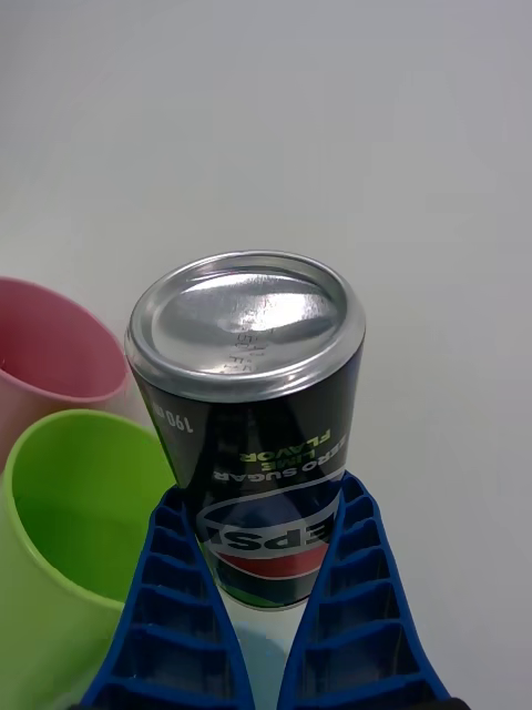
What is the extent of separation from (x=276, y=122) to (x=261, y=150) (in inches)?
1.32

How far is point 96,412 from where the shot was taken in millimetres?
372

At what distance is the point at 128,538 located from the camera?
1.358 feet

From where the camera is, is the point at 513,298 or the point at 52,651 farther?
the point at 513,298

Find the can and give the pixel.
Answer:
(262, 445)

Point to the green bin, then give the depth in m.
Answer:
(67,555), 0.426 m

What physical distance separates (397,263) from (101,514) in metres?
0.36

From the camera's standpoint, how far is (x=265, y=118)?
483 mm

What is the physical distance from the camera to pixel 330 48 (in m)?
0.46

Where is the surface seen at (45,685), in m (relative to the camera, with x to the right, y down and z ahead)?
(-0.141, 0.214, 0.282)

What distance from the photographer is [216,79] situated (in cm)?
53.0

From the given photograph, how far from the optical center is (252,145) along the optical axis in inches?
19.19

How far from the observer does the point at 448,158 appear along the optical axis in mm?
386

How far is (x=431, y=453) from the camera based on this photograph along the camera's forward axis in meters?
0.37

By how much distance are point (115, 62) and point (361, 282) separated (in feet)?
1.78

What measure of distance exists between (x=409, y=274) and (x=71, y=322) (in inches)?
14.07

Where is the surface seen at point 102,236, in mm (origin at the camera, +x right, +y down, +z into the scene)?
(-221, -169, 604)

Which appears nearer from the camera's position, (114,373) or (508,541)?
(508,541)

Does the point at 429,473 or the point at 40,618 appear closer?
the point at 40,618
